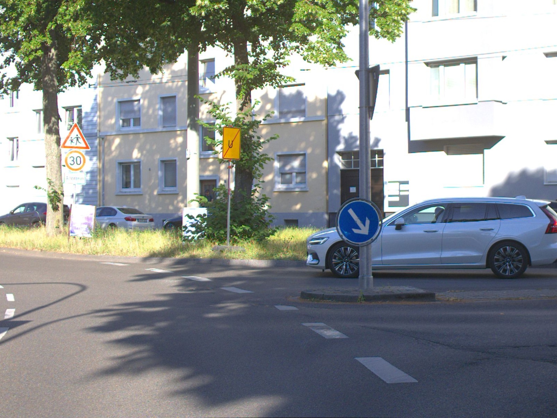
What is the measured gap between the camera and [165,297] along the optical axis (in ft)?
59.1

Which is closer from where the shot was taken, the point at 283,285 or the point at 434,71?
the point at 283,285

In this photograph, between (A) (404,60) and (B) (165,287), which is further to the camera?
(A) (404,60)

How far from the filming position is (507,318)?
1423 centimetres

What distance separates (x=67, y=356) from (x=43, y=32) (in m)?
26.0

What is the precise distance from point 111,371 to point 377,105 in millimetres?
38251

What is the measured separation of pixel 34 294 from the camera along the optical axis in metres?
19.3

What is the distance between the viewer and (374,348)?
11525mm

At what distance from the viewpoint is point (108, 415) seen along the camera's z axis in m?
8.35

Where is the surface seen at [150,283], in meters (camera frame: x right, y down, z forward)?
(-2.28, 1.31, 21.27)

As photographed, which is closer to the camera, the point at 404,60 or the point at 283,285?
the point at 283,285

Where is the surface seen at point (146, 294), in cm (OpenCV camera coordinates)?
(-211, 135, 1903)

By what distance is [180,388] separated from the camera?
31.1ft

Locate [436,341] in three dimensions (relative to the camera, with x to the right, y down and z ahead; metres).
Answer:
(1.63, 1.36, 12.25)

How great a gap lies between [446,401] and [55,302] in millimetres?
10177

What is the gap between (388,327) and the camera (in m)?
13.4

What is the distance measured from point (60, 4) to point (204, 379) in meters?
26.5

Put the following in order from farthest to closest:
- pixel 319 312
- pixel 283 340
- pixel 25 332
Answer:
pixel 319 312
pixel 25 332
pixel 283 340

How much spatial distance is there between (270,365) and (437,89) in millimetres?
35200

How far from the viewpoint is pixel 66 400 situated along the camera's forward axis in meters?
8.99

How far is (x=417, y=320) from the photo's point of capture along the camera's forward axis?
45.9ft

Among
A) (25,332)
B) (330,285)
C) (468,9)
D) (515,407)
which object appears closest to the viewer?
(515,407)

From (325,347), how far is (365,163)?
3811 cm
